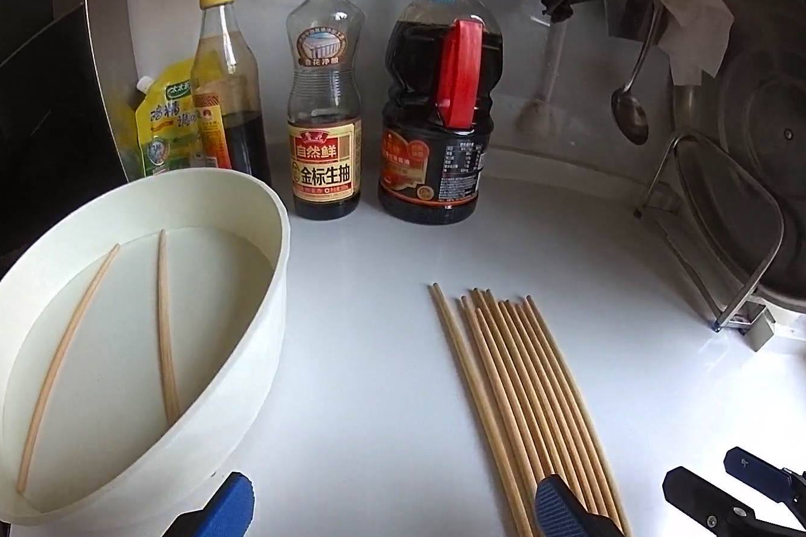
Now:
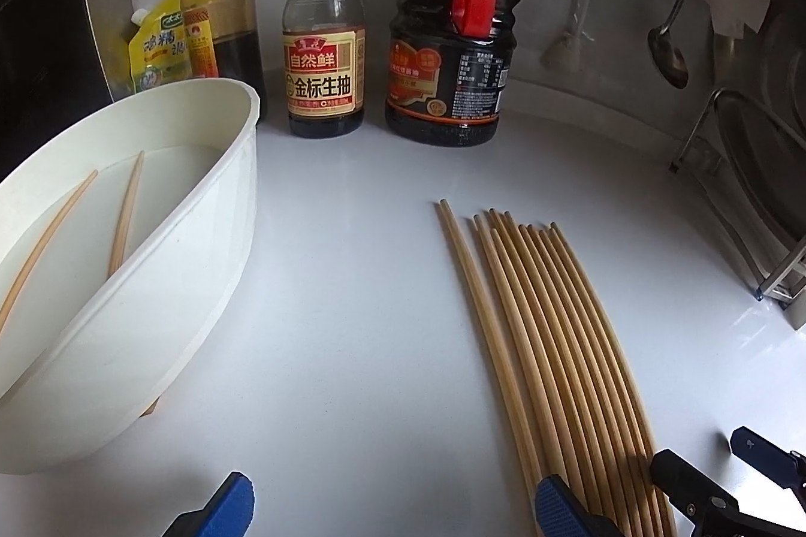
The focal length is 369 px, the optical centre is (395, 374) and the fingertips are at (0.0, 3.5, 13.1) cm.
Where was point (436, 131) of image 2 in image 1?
[424, 212]
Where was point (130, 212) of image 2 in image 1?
[166, 293]
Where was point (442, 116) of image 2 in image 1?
[430, 200]
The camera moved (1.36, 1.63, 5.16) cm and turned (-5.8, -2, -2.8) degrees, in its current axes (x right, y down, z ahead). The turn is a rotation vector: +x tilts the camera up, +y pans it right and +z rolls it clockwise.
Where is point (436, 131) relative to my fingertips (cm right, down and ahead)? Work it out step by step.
Same point in image 1: (424, 212)
Lens distortion: too large to triangulate
Depth by eye ≈ 24.9 cm
Right of the camera ≈ 3.3 cm
Down from the camera ≈ -19.6 cm
Offset = (right, down, depth) - fingertips = (3.3, -19.6, 24.9) - (0.0, 3.5, 13.1) = (3.3, -23.1, 11.8) cm
If I closed now, would that point be between the fingertips? no
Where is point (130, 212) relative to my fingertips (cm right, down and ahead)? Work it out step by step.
Same point in image 1: (166, 293)
Lens distortion: too large to triangulate
Depth by eye ≈ 17.7 cm
Right of the camera ≈ -17.3 cm
Down from the camera ≈ -10.6 cm
Offset = (right, down, depth) - fingertips = (-17.3, -10.6, 17.7) - (0.0, 3.5, 13.1) = (-17.3, -14.1, 4.6) cm
If I closed now, would that point be between the fingertips? no
